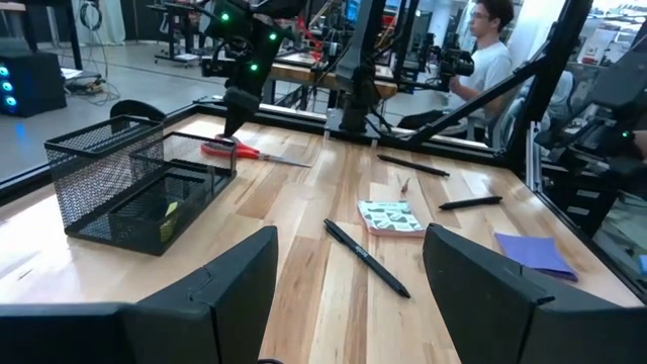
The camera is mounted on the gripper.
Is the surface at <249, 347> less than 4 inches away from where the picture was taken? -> yes
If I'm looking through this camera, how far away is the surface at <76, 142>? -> 30.4 centimetres
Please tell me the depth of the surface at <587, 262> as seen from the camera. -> 39.9 centimetres
